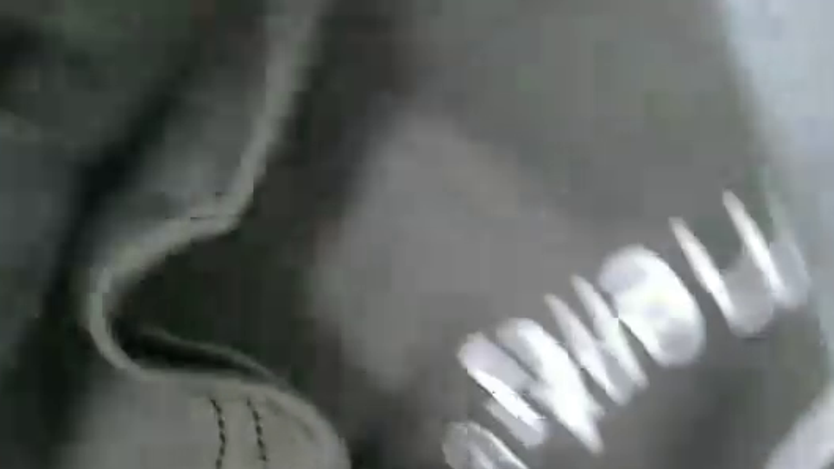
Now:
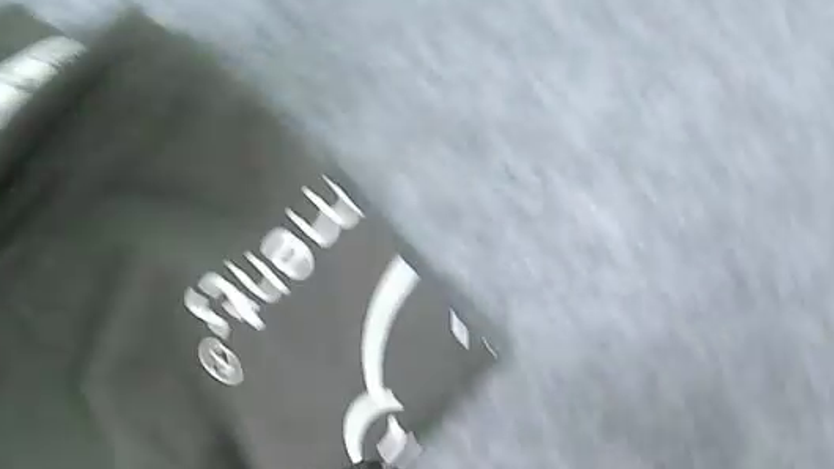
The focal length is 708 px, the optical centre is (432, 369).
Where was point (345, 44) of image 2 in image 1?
out of view
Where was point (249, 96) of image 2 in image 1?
out of view
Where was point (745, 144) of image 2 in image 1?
out of view
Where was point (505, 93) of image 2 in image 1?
out of view
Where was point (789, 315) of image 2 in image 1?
out of view
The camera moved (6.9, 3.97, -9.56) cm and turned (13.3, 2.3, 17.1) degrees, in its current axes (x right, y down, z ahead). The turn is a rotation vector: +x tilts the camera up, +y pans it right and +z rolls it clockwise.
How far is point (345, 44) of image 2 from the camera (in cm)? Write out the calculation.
In image 1: out of view, so can't triangulate
Depth by eye ≈ 23.2 cm
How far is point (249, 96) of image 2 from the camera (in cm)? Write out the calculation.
In image 1: out of view, so can't triangulate
Depth by eye ≈ 22.8 cm
